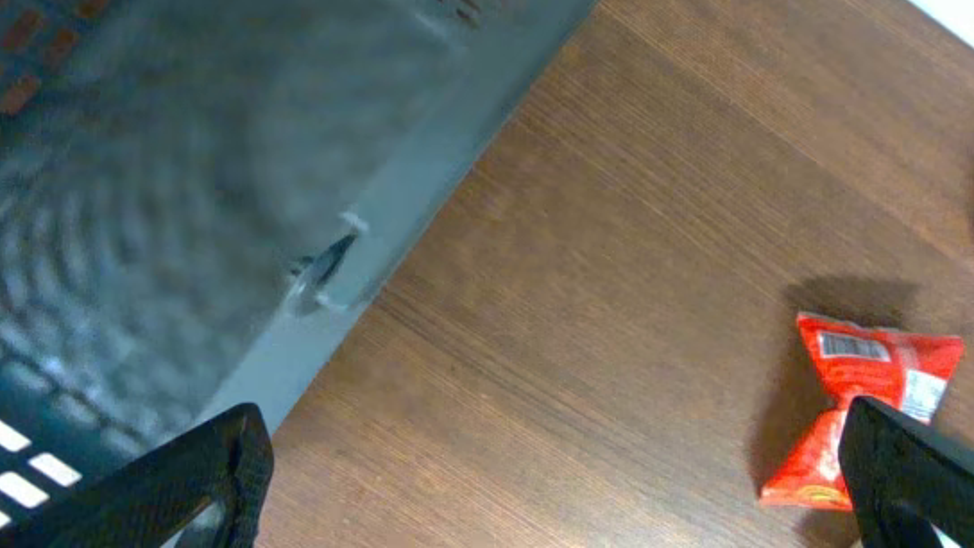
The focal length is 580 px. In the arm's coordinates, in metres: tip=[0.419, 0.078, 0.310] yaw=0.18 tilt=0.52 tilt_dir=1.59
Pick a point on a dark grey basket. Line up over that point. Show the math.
Dark grey basket: at (230, 162)
Spot straight below the gripper: (519, 300)
Error right in the picture ≈ -0.189 m
Error up in the picture ≈ 0.090 m
Picture right, in the arm's axes = (cos(yaw), sin(yaw)) = (cos(0.18), sin(0.18)) = (0.984, 0.179)
Picture up, in the arm's axes = (-sin(yaw), cos(yaw)) = (-0.179, 0.984)
Move = error right · picture right + error up · picture up = -0.189 · (0.984, 0.179) + 0.090 · (-0.179, 0.984) = (-0.202, 0.055) m
New position = tip + move = (0.419, 0.078) + (-0.202, 0.055) = (0.217, 0.133) m
Length of the move = √((-0.202)² + 0.055²) = 0.209 m
Lined up before the move (within 0.02 m)? 0.209 ≥ 0.02, so no
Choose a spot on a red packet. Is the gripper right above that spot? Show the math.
Red packet: at (890, 366)
Spot straight below the gripper: (519, 300)
Error right in the picture ≈ 0.249 m
Error up in the picture ≈ -0.040 m
Picture right, in the arm's axes = (cos(yaw), sin(yaw)) = (cos(0.18), sin(0.18)) = (0.984, 0.179)
Picture up, in the arm's axes = (-sin(yaw), cos(yaw)) = (-0.179, 0.984)
Move = error right · picture right + error up · picture up = 0.249 · (0.984, 0.179) + (-0.040) · (-0.179, 0.984) = (0.252, 0.005) m
New position = tip + move = (0.419, 0.078) + (0.252, 0.005) = (0.671, 0.083) m
Length of the move = √(0.252² + 0.005²) = 0.252 m
Lined up (within 0.02 m)? 0.252 ≥ 0.02, so no
